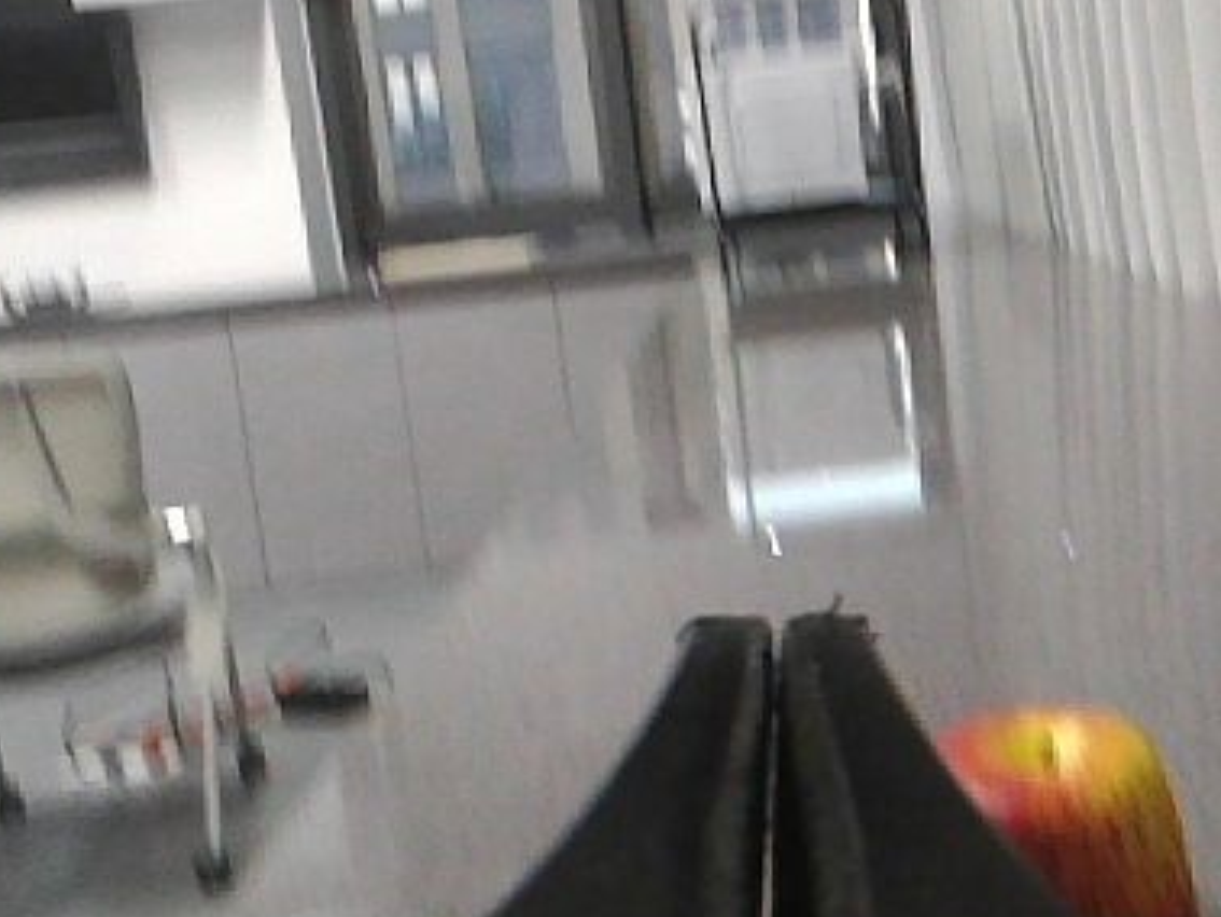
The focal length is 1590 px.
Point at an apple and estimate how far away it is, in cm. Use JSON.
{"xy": [1064, 779], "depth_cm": 39.3}
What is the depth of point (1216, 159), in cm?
165.0
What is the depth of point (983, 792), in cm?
39.7
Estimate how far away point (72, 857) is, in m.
2.780
